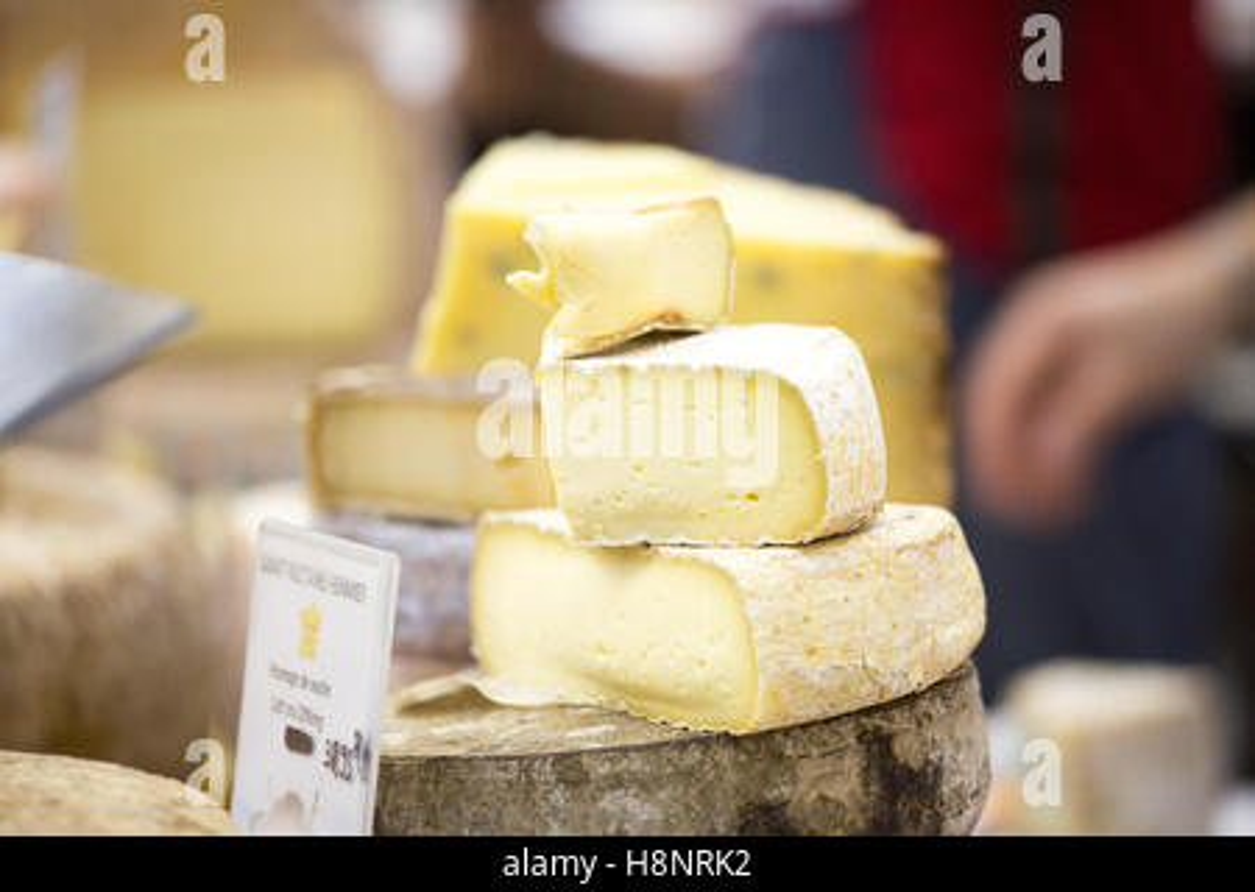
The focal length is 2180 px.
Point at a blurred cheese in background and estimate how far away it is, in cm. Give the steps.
Pixel: (771, 277)
Opposite edges: (447, 210), (944, 333)
Apparent size = sqrt((944 - 447)^2 + (333 - 210)^2) = 512 px
Real size ≈ 20.8 cm
Distance from the camera = focal length * real size / apparent size = 2180 * 20.8 / 512 = 88.6 cm
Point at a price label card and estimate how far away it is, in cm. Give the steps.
Pixel: (313, 684)
Opposite edges: (302, 832), (327, 536)
Apparent size = sqrt((327 - 302)^2 + (832 - 536)^2) = 297 px
Real size ≈ 9.1 cm
Distance from the camera = focal length * real size / apparent size = 2180 * 9.1 / 297 = 66.8 cm
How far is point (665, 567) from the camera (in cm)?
71.1
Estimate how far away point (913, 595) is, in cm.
71.6
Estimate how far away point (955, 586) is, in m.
0.735
